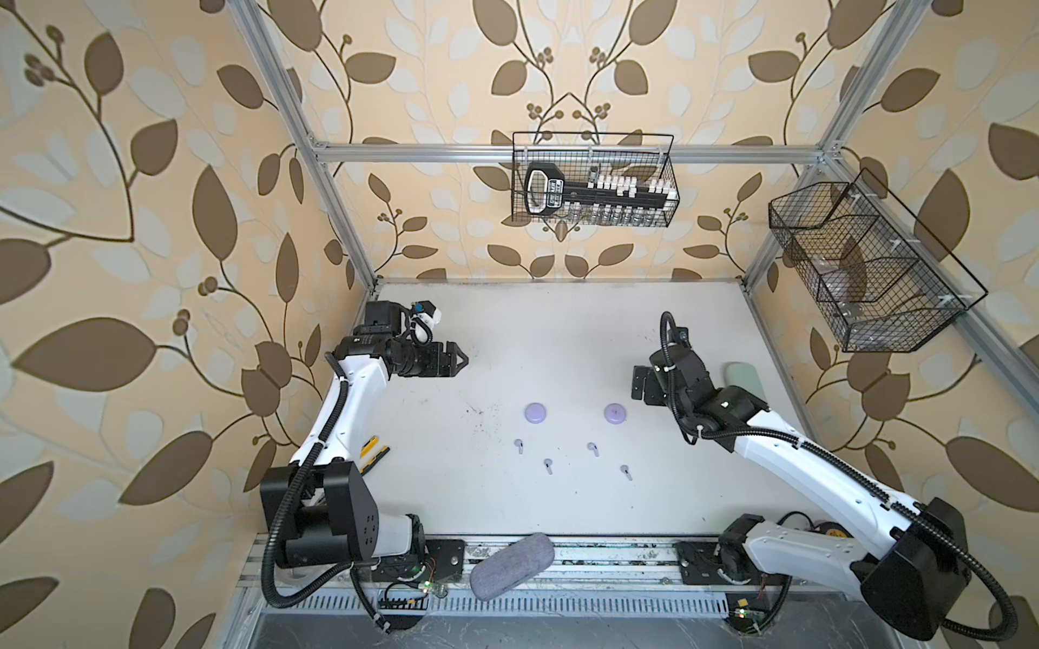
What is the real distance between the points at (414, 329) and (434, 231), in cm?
46.9
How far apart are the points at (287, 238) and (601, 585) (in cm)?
95.5
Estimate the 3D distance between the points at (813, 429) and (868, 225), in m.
0.491
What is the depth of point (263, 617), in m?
0.710
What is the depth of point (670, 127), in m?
0.900
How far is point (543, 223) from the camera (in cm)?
110.8
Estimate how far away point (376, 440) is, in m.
0.902
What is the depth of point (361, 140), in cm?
93.2
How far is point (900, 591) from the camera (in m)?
0.407
